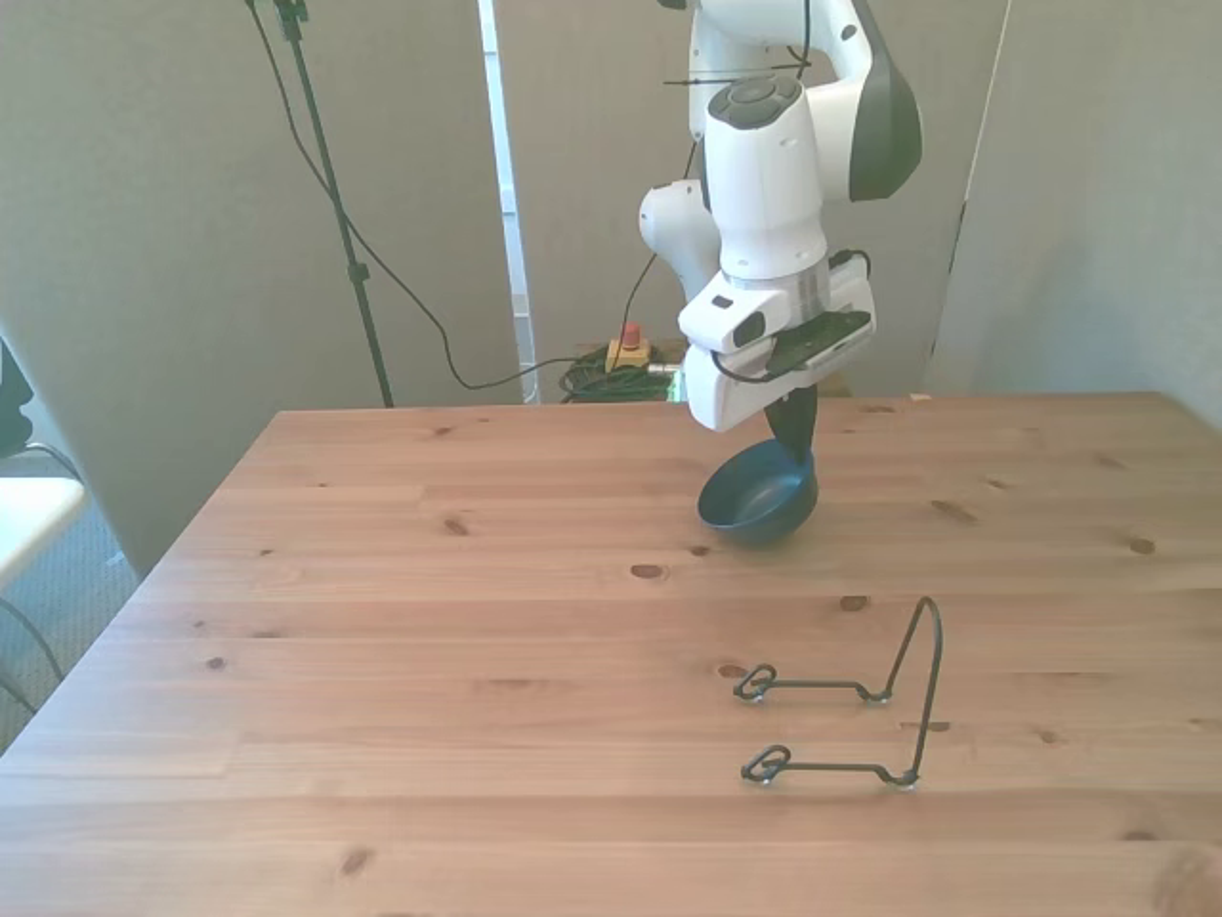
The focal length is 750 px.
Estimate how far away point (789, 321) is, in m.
0.61
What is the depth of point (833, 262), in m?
0.65
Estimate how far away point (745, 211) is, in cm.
55.8
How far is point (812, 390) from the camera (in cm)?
70.0
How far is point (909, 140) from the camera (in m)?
0.59
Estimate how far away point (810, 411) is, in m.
0.71
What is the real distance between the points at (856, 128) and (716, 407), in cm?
24.4
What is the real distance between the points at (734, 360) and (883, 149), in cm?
19.9
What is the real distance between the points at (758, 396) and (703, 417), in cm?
5.4
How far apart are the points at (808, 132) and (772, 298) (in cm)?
12.1
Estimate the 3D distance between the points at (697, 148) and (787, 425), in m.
0.26
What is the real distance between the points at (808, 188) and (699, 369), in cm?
16.1
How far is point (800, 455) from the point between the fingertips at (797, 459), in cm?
1.7
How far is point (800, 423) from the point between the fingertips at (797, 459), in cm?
5.0
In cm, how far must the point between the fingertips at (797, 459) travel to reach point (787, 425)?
6.0
